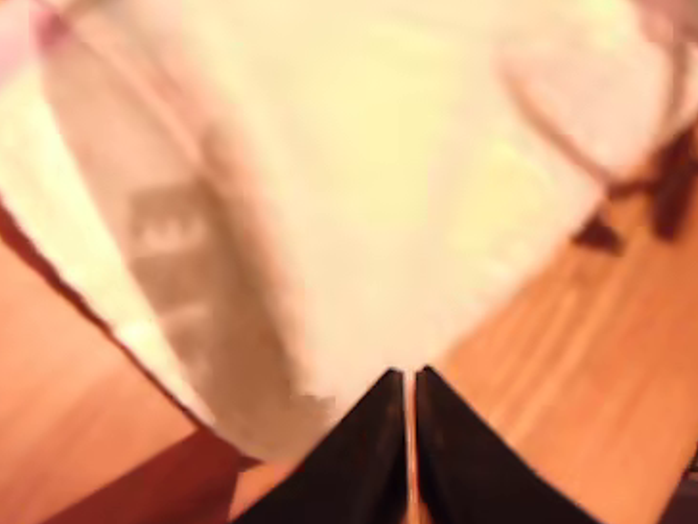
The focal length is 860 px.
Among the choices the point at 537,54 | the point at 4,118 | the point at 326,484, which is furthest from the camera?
the point at 537,54

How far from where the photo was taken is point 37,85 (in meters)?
0.165

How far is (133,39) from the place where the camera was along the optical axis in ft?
0.545

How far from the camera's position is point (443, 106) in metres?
0.196

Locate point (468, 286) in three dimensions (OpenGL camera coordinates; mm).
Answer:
(27, -6, -197)

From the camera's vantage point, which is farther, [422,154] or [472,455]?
[422,154]

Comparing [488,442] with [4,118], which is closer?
[488,442]

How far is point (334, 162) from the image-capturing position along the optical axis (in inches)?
7.13

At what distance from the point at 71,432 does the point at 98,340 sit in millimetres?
17

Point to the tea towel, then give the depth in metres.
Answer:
(328, 81), 0.183 metres

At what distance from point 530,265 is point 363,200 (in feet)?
0.178

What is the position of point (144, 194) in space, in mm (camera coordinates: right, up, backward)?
(-39, 13, -168)

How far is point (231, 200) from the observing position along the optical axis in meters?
0.170

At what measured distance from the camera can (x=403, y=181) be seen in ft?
0.621

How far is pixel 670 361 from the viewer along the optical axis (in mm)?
238

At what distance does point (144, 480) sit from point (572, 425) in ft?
0.352

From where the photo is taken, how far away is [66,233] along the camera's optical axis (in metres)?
0.166

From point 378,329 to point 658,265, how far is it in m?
0.100
